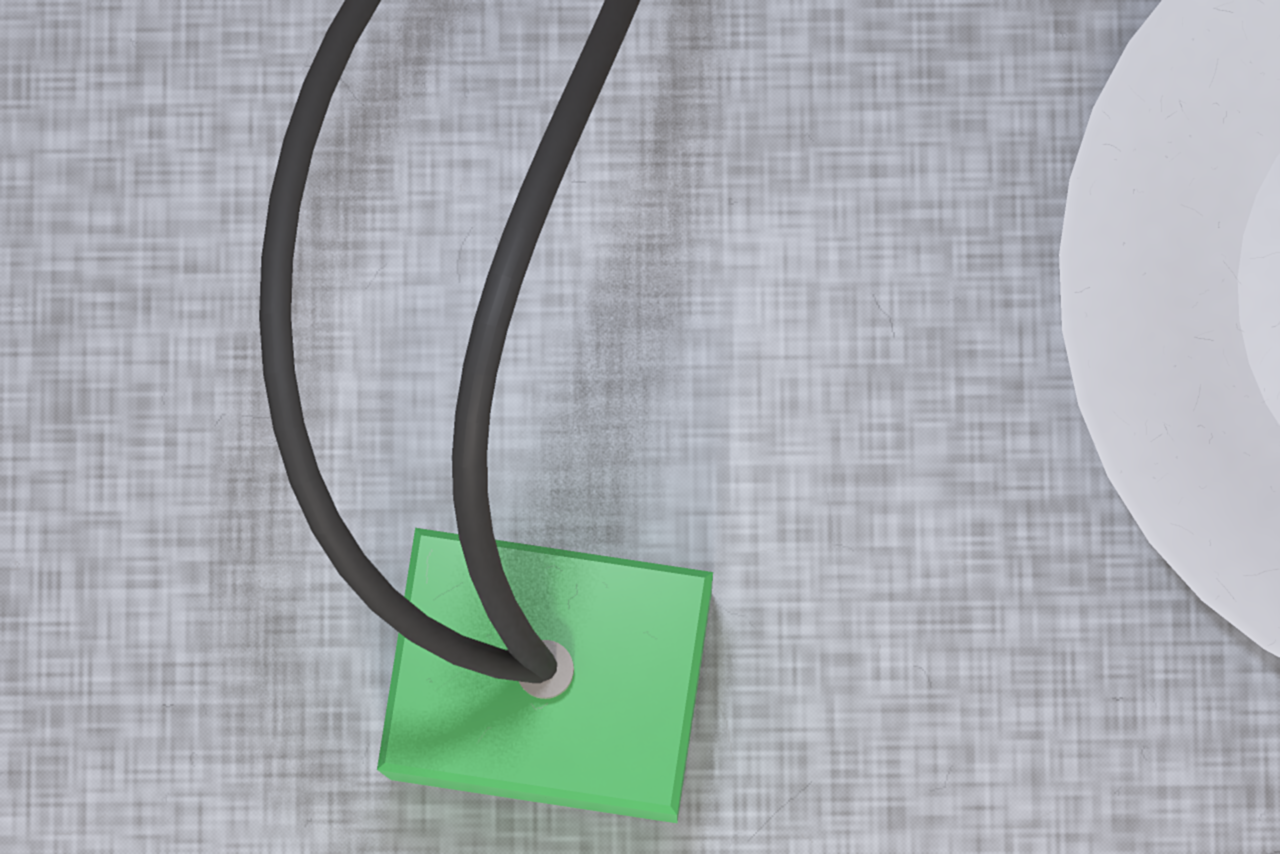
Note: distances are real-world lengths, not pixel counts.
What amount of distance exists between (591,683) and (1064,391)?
163 millimetres

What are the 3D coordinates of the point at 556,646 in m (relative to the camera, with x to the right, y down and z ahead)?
(-0.021, 0.056, 1.088)

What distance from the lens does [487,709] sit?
42.94 inches

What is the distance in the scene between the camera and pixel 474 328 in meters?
0.941

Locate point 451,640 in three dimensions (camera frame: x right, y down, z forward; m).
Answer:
(-0.046, 0.052, 1.032)

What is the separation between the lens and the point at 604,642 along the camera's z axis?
43.02 inches

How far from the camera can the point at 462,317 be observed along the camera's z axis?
1162 mm

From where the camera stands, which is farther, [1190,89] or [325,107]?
[1190,89]

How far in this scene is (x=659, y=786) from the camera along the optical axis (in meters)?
1.088

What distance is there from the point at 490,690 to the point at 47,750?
0.444 ft

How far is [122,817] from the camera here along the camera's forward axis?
114.5 centimetres

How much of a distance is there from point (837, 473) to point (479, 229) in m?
0.119

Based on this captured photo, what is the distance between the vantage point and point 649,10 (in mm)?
1173

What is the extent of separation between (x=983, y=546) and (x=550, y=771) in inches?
5.65

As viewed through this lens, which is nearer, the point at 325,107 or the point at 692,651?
the point at 325,107

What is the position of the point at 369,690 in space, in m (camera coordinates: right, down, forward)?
(-0.073, 0.071, 1.149)

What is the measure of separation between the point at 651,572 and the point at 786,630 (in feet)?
0.224

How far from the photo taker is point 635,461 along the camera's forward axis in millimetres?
1156

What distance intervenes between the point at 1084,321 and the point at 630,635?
153 mm

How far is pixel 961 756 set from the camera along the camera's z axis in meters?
1.145
